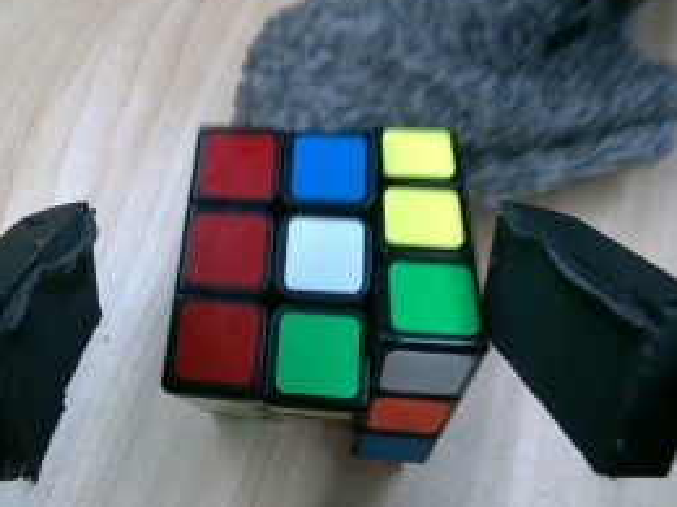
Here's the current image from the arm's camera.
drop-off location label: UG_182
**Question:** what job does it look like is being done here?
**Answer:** probably gripping or turning a puzzle cube

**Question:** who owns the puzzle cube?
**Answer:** can't tell from the photo

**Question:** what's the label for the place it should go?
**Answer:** the drop-off label is UG_182.

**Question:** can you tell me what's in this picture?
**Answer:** a scrambled puzzle cube sits on a light wooden surface between two black gripper fingers, with something grey and fuzzy behind it.

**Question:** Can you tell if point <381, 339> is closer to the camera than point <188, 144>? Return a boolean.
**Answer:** true

